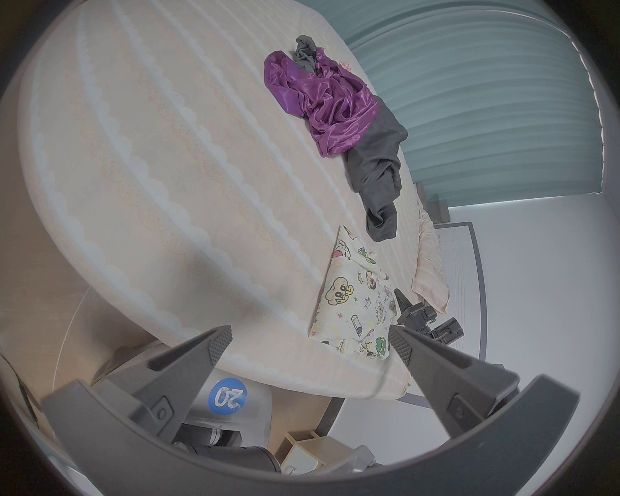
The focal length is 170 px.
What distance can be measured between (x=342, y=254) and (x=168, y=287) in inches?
9.11

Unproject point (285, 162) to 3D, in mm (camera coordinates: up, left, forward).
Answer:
(123, 34, 223)

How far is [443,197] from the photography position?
4.760 feet

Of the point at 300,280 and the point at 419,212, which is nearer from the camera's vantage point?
the point at 300,280

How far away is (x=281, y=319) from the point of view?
0.20 meters

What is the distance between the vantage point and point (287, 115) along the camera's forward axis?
0.765ft

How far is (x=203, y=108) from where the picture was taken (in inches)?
5.35

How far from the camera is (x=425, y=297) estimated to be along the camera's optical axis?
855mm

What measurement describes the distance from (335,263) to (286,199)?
12.0 cm

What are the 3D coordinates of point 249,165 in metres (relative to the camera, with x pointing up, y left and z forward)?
(0.098, 0.072, 0.181)

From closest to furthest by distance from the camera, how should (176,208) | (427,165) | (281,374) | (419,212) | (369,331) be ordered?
(176,208), (281,374), (369,331), (419,212), (427,165)

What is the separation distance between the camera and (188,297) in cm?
12.7

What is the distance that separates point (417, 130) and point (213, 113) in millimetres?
1623

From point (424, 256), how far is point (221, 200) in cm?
104.2

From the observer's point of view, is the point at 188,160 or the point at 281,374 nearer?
the point at 188,160

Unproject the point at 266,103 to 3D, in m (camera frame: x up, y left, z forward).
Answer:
(0.220, 0.066, 0.201)

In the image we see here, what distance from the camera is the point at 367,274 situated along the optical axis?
11.83 inches

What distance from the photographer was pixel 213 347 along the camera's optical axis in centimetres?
7.2

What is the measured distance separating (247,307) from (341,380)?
28.0 cm

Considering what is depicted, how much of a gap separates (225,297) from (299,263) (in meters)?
0.11

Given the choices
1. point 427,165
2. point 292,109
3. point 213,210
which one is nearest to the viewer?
point 213,210

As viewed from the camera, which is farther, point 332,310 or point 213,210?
point 332,310

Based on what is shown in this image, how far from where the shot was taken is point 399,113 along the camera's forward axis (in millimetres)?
1046
